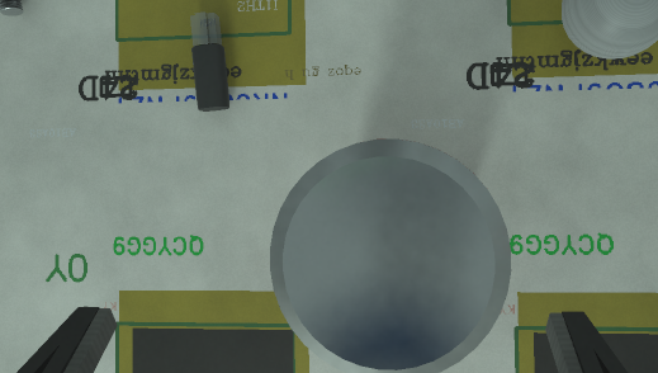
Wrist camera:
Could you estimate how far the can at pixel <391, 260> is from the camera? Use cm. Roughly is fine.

11cm.

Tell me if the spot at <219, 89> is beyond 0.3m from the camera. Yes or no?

No.

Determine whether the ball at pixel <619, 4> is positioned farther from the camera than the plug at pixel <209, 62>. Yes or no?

No.

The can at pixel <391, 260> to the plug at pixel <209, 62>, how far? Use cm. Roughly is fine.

17cm.

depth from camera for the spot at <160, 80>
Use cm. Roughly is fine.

26cm.

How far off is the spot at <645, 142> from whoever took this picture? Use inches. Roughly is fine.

9in.

